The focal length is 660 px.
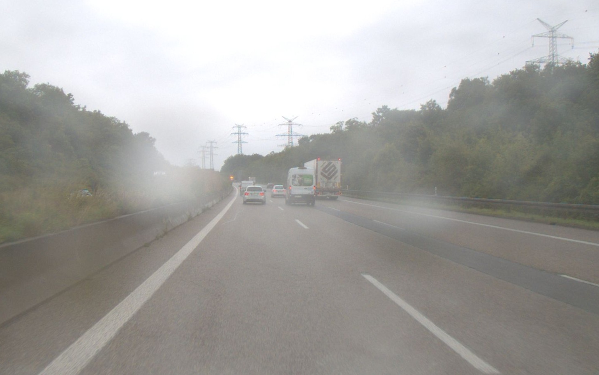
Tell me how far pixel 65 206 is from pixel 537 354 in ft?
26.7

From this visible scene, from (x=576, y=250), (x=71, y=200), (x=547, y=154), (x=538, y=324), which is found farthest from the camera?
(x=547, y=154)

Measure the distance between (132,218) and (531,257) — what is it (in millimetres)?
9026

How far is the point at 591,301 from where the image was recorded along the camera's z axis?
9.18 metres

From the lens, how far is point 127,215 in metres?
14.7

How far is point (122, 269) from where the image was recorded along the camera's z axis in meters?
11.7

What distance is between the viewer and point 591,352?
6327 mm

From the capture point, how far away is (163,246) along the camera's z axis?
636 inches

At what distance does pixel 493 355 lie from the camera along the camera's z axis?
6.21 metres

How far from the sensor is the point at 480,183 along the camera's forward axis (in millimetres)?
49649

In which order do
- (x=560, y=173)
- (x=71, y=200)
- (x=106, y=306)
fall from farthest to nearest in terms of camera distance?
(x=560, y=173)
(x=71, y=200)
(x=106, y=306)

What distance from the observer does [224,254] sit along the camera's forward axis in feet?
47.5

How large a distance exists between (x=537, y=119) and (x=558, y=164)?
11228 mm

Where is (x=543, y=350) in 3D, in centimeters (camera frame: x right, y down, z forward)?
(228, 146, 632)

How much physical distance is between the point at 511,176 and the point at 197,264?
3532 cm

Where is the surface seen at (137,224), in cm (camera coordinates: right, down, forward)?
(-392, 85, 1592)

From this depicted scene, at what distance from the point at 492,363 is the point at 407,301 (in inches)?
118

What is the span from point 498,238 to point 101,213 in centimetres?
1201

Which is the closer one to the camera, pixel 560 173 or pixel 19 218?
pixel 19 218

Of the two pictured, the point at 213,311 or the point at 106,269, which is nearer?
the point at 213,311

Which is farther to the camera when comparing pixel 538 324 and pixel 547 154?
pixel 547 154

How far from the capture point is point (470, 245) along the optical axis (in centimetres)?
1761

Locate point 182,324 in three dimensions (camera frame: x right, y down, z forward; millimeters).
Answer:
(-1285, 1431, 7254)
